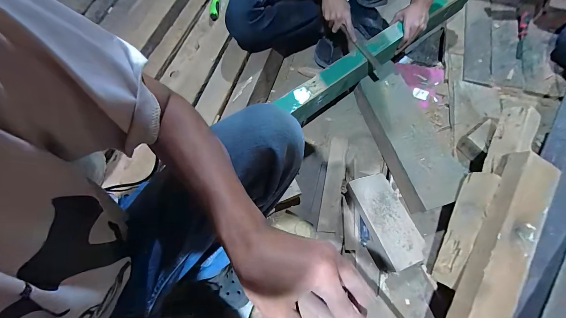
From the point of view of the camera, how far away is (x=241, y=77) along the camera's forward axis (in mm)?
774

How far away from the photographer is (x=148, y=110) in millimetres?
219

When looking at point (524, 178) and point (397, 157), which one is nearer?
point (524, 178)

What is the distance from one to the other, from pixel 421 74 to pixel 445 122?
214mm

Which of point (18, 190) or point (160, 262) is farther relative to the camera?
point (160, 262)

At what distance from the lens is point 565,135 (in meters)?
0.66

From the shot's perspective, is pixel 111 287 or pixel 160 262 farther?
pixel 160 262

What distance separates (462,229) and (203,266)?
596 mm

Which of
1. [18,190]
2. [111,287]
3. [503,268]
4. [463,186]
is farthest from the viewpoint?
[463,186]

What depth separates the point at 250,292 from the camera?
201mm

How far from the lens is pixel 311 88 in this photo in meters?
0.68

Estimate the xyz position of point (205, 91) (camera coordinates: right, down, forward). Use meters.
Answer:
(-0.240, -0.210, 0.771)

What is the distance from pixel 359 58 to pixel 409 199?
43.2 centimetres

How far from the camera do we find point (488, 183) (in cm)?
59.4

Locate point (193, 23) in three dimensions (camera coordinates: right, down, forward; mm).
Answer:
(-334, -504, 923)

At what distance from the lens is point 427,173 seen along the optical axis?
0.68m

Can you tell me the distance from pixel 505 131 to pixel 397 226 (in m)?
0.39

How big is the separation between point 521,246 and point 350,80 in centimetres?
56.9

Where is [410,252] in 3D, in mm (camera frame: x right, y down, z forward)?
(321, 236, 624)

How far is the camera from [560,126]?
692mm

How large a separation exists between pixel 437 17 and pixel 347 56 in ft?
1.38

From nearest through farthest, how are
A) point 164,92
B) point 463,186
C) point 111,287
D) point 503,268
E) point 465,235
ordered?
point 111,287 → point 164,92 → point 503,268 → point 465,235 → point 463,186

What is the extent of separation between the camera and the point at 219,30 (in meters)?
0.88
